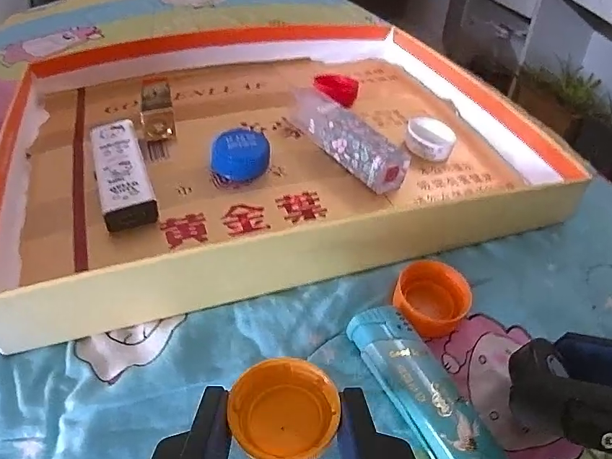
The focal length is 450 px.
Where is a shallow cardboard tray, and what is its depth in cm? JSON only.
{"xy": [267, 289], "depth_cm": 17.0}
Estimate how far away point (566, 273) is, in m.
0.196
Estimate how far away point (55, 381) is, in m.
0.140
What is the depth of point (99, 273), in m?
0.132
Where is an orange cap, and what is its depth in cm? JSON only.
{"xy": [283, 422], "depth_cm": 11.8}
